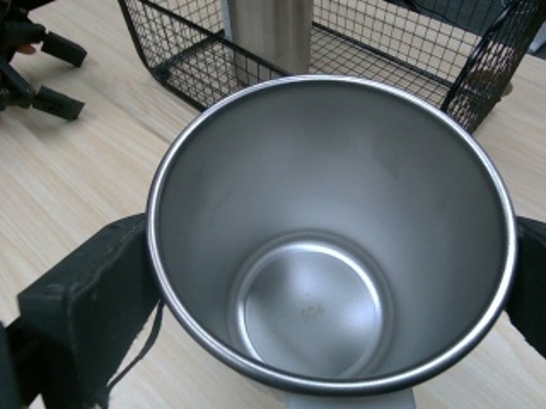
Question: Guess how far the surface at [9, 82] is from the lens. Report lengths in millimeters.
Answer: Measured from the camera, the surface at [9, 82] is 345 mm away.

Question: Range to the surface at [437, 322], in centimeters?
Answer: The z-distance from the camera to the surface at [437, 322] is 9.3 cm.

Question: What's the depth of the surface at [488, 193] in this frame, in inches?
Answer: The surface at [488, 193] appears at a camera distance of 3.5 in.

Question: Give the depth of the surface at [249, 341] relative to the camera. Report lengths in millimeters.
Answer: The z-distance from the camera to the surface at [249, 341] is 117 mm.

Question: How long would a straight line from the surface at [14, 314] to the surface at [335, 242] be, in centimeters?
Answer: In the real scene, the surface at [14, 314] and the surface at [335, 242] are separated by 25.7 cm, point to point.

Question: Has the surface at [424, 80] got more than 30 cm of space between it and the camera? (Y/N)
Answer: Y

